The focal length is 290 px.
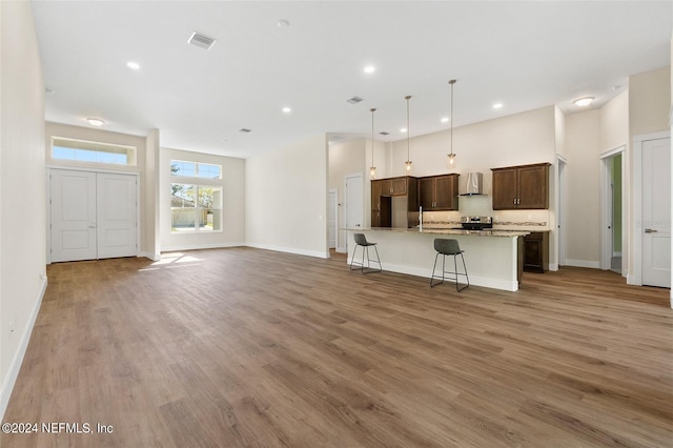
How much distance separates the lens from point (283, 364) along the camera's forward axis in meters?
2.35

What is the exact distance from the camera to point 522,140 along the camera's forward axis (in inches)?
260

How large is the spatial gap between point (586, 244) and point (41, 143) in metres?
10.5

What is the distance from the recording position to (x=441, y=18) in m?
3.45

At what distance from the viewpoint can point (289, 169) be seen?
952 centimetres

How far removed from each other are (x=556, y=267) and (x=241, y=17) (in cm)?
740

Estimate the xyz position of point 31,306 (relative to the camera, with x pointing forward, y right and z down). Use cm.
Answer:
(317, -336, 91)

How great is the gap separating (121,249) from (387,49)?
8728mm

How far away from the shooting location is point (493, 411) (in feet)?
5.78

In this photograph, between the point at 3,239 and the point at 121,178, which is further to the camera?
the point at 121,178

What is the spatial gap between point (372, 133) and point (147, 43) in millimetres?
5486

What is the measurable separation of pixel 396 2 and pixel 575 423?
3.99m

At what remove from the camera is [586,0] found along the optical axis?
10.5 feet

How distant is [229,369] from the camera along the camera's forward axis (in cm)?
227

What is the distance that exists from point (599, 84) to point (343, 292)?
5.93 meters

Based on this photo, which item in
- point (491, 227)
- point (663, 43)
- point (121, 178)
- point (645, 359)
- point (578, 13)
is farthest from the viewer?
point (121, 178)

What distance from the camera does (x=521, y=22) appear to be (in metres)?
3.53

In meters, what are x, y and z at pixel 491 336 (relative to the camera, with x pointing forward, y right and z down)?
(2.88, 1.55, 1.12)

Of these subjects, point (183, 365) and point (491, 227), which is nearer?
point (183, 365)

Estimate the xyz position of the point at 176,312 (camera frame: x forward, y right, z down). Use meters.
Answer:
(3.62, -2.02, 1.12)

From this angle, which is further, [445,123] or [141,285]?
[445,123]

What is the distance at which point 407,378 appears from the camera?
2.14 meters

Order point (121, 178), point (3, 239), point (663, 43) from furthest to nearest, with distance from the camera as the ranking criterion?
point (121, 178) → point (663, 43) → point (3, 239)
